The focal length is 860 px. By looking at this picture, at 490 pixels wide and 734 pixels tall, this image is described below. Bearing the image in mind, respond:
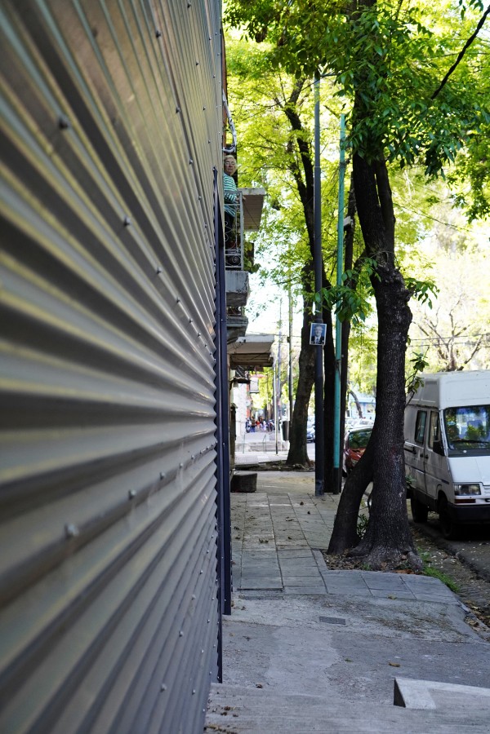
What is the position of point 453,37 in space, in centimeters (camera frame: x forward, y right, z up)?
(1834, 446, 706)

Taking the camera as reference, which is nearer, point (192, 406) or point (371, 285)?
point (192, 406)

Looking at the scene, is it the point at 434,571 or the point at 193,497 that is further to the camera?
the point at 434,571

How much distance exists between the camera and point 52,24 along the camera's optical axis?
3.69 ft

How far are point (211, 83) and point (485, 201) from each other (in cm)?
1338

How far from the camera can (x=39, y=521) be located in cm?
107

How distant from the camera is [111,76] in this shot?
1549mm

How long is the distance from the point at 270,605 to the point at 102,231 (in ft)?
24.8

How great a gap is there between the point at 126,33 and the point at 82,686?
121 cm

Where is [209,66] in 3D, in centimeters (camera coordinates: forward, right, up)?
(457, -19, 160)

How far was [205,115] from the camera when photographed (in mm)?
4281

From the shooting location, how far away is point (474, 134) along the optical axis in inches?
561

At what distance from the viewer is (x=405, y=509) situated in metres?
10.8

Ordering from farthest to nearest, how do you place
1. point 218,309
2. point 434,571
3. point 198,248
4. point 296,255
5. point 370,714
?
point 296,255 > point 434,571 > point 218,309 > point 370,714 > point 198,248

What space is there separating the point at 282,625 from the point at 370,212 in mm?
5902

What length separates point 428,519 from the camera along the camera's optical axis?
1627 cm

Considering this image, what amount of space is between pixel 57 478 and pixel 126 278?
0.67 metres

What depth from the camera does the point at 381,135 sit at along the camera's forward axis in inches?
413

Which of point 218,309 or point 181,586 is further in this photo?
point 218,309

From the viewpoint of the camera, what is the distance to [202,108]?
13.1ft

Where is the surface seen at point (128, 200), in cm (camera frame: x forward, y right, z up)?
(176, -24, 34)

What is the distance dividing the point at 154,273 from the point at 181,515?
0.96 metres

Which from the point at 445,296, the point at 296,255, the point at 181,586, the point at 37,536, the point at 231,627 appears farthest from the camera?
the point at 445,296
